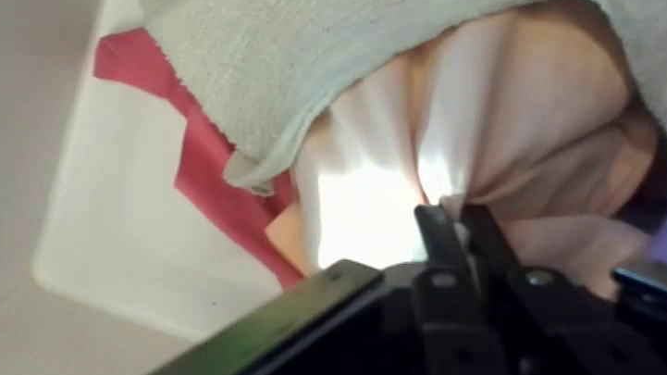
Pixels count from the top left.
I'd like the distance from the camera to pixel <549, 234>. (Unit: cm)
Around 17.1cm
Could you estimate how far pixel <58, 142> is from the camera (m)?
Around 0.354m
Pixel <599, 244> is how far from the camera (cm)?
Around 17.2cm
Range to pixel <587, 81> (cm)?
Around 18.0cm
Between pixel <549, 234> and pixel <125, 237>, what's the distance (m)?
Around 0.258m
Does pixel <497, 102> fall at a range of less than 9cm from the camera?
No
